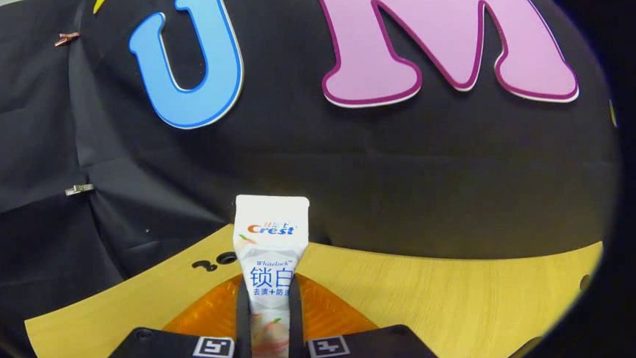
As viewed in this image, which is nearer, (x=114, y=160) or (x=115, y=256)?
(x=114, y=160)

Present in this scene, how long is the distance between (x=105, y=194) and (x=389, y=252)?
0.91 meters

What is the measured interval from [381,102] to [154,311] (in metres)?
0.56

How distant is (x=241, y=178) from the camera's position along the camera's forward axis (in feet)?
1.58

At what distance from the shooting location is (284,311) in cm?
11.1

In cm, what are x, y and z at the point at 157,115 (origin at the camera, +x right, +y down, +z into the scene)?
(-35.4, -16.5, 43.1)

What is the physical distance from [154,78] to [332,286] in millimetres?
591

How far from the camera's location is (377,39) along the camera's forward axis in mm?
234

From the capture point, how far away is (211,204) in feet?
1.95

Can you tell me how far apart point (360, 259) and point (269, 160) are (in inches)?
11.43

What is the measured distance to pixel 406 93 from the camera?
261 millimetres

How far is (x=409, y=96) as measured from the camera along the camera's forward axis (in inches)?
10.31

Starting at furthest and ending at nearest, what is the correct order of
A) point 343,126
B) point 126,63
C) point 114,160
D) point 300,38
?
point 114,160, point 126,63, point 343,126, point 300,38

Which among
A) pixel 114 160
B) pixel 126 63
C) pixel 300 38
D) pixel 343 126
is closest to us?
pixel 300 38

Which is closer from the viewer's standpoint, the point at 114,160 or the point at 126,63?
the point at 126,63

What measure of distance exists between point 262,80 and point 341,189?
23.3 cm

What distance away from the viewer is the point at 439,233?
37.1cm

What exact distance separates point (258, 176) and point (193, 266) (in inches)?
11.77

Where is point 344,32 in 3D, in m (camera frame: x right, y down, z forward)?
(0.045, -0.199, 0.241)

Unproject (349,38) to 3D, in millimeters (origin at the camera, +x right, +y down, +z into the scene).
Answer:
(50, -190, 244)

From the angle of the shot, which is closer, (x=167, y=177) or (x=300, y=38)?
(x=300, y=38)

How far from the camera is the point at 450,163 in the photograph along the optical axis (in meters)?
0.29

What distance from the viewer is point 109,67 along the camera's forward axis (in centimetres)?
39.6
